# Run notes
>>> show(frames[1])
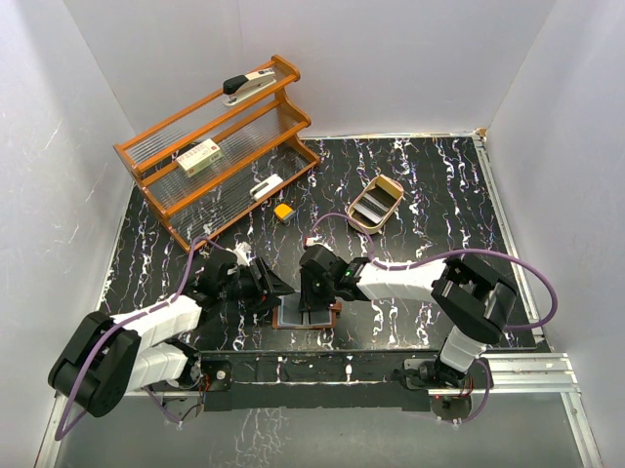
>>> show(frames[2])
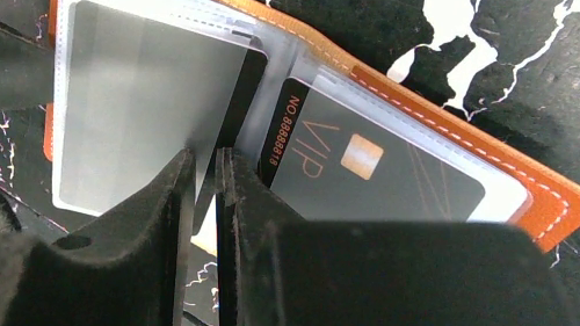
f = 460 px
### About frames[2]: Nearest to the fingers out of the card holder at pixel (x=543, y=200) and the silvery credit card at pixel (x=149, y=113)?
silvery credit card

